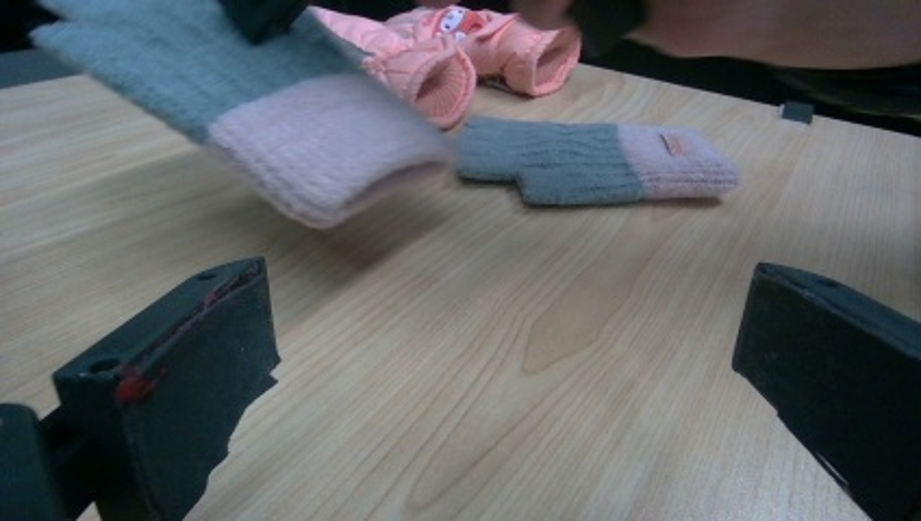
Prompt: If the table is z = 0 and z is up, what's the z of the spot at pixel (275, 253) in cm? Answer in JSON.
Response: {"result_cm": 0.0}

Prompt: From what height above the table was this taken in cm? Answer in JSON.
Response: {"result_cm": 12.9}

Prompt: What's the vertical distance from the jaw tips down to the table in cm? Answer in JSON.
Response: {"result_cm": 5.4}

